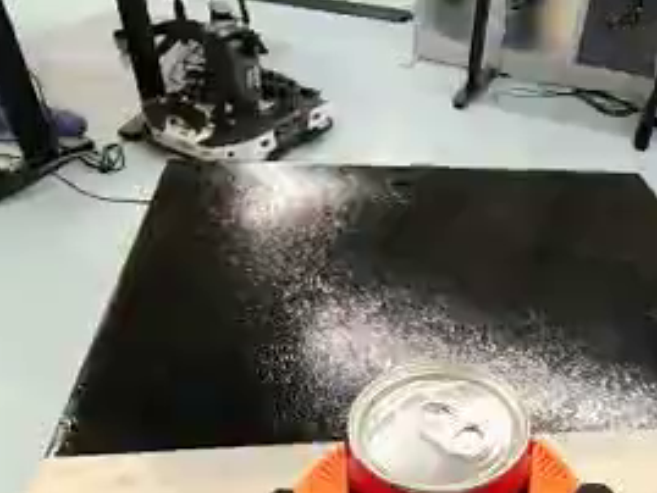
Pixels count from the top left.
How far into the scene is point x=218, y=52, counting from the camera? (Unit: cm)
235.0

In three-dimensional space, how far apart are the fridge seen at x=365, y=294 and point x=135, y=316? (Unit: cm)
15.4

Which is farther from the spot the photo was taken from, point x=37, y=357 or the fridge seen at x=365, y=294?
point x=37, y=357

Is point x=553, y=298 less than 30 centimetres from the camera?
No.

